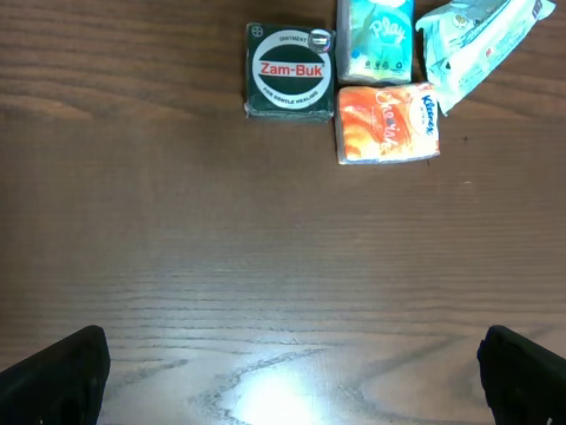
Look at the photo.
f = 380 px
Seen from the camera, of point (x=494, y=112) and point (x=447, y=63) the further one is point (x=494, y=112).
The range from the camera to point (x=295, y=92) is 10.6 inches.
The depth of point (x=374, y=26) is 10.5 inches.
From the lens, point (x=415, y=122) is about 10.8 inches away.
